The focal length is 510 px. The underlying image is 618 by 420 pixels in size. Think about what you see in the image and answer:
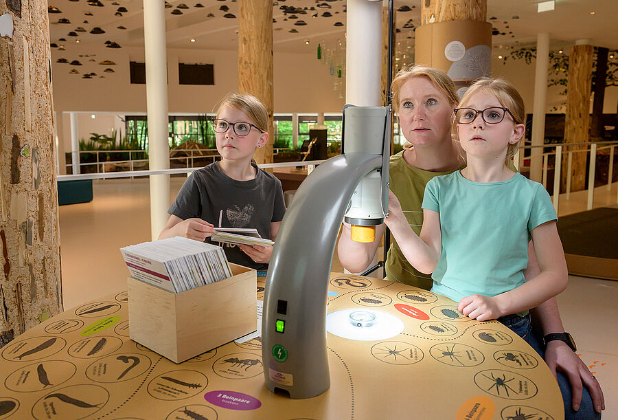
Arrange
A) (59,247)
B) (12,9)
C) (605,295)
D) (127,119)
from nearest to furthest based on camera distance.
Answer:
(12,9) < (59,247) < (605,295) < (127,119)

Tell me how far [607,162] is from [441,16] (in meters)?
8.35

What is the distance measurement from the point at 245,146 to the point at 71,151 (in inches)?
469

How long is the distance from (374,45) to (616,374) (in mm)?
2024

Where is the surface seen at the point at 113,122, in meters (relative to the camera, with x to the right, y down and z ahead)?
(-5.00, -2.25, 13.05)

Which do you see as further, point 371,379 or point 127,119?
point 127,119

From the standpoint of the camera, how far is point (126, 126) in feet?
42.1

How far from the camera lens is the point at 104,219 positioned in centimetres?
735

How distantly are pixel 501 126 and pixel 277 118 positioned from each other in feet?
43.5

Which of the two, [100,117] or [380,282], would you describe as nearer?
[380,282]

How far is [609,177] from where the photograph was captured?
6.88 m

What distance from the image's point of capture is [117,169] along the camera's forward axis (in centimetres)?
1190

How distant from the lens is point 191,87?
1270cm

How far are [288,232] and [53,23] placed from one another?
391 inches

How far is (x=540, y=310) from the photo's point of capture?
4.94 ft

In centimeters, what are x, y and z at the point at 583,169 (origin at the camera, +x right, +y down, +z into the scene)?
(478, -71, 890)

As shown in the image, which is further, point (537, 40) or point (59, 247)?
point (537, 40)

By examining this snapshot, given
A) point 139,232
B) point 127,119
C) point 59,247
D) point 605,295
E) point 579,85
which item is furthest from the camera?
point 127,119

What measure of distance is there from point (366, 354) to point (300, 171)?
5.48 metres

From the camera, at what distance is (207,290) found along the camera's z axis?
1.02m

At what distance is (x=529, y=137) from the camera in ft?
42.1

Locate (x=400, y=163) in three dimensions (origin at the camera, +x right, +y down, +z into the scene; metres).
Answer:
(0.32, -0.16, 1.76)

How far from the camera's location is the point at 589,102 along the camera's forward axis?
895 cm
